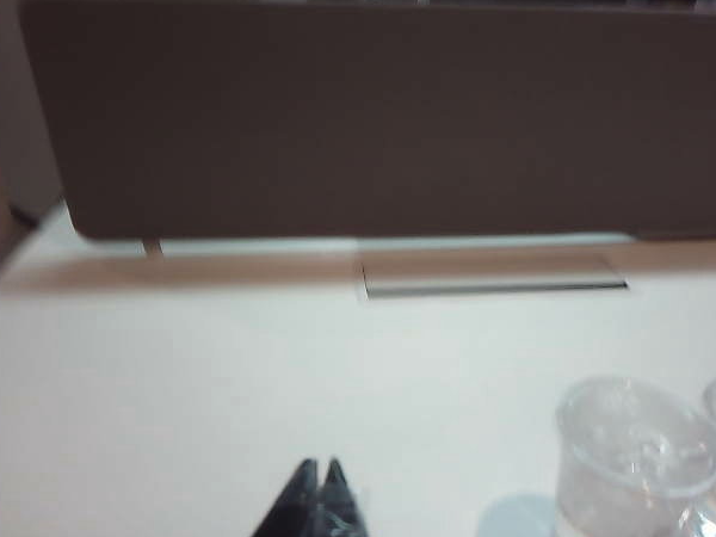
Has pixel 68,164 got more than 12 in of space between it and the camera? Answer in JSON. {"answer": true}
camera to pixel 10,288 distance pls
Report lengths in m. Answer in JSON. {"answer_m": 0.761}
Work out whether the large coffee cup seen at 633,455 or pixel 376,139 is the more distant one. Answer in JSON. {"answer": "pixel 376,139"}
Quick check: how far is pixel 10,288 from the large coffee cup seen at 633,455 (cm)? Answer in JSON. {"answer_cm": 78.2}
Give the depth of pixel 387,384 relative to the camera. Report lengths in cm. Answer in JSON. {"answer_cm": 58.6}
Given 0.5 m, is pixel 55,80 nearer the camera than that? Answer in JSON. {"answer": false}
